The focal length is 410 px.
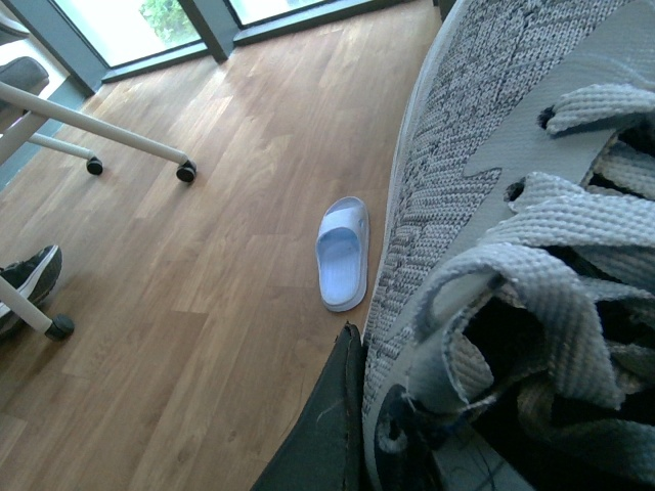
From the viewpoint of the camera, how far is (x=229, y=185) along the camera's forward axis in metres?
1.054

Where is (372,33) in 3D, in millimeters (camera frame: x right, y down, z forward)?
(136, -675, 1259)

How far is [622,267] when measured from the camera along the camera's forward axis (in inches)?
2.42

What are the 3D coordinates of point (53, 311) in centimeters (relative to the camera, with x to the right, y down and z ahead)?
(-70.2, 15.6, 103.5)

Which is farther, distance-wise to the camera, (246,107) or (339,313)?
(246,107)

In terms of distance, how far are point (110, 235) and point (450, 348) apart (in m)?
1.274

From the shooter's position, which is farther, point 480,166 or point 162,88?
point 162,88

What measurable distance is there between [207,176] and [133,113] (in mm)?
773

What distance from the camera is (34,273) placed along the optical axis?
0.969 meters

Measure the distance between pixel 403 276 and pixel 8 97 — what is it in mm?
940

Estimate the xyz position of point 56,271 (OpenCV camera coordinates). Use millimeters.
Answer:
(-683, 53, 1020)

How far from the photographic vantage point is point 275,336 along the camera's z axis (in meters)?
0.711

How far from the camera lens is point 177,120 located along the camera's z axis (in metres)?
1.433

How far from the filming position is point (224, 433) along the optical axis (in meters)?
0.645

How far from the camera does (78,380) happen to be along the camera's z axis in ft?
2.813

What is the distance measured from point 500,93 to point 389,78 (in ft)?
3.498

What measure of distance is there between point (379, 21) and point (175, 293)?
103.7 centimetres

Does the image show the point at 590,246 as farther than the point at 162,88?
No

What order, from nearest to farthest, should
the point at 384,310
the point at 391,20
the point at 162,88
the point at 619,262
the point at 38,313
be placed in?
1. the point at 619,262
2. the point at 384,310
3. the point at 38,313
4. the point at 391,20
5. the point at 162,88

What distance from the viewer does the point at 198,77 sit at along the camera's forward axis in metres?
1.595

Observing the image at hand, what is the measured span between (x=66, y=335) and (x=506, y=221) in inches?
43.61

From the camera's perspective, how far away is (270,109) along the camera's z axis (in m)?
1.210

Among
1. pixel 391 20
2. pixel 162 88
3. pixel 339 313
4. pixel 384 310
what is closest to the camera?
pixel 384 310
